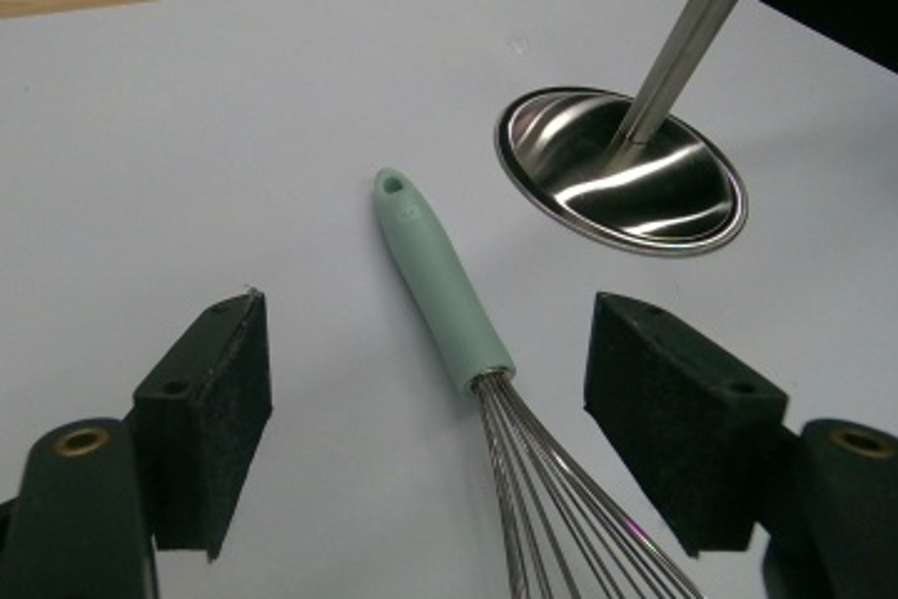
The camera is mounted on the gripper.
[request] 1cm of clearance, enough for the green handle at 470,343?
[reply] No.
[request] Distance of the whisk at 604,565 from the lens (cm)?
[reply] 17.6cm.
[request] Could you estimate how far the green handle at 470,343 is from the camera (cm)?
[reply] 19.5cm.
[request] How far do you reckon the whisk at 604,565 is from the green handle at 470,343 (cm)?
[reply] 8.5cm.
